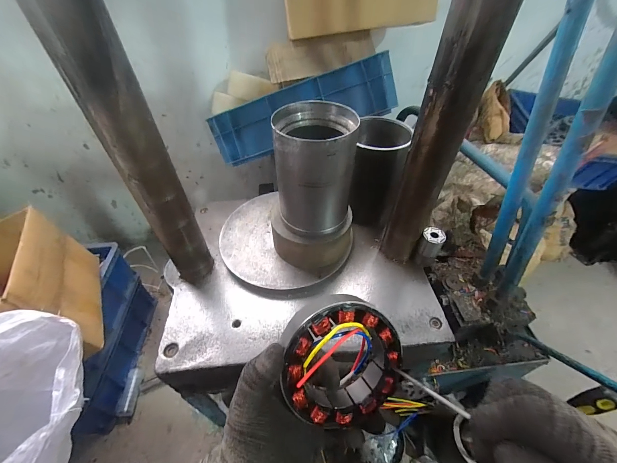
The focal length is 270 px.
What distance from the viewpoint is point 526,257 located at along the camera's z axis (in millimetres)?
457

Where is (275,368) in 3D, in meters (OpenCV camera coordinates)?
(-0.028, 0.115, 0.231)

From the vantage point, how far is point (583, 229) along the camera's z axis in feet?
3.48

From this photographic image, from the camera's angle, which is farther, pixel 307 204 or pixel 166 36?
pixel 166 36

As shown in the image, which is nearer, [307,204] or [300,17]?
[307,204]

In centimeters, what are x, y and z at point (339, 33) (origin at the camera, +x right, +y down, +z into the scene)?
(7.1, -44.3, 61.4)

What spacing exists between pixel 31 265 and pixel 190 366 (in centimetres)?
36.3

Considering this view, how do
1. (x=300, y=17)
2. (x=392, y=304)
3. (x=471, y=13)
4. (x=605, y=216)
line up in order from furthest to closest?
(x=605, y=216), (x=300, y=17), (x=392, y=304), (x=471, y=13)

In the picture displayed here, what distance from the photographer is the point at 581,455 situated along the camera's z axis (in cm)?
15.3

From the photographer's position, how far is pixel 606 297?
95.5 centimetres

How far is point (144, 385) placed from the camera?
0.76 meters

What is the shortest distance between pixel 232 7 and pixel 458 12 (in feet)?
2.17

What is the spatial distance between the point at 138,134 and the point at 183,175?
2.442 feet

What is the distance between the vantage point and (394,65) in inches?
32.79

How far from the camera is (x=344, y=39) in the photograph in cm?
62.1

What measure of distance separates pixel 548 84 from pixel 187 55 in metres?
0.82

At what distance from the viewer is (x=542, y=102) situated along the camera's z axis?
1.273ft

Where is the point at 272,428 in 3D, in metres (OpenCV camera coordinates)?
(-0.031, 0.169, 0.236)

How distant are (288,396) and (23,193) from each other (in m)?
1.31

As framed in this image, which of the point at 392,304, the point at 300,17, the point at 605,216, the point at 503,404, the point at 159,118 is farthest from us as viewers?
the point at 605,216

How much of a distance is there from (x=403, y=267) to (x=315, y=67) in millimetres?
471

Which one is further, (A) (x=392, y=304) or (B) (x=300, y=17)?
(B) (x=300, y=17)

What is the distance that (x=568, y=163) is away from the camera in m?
0.36
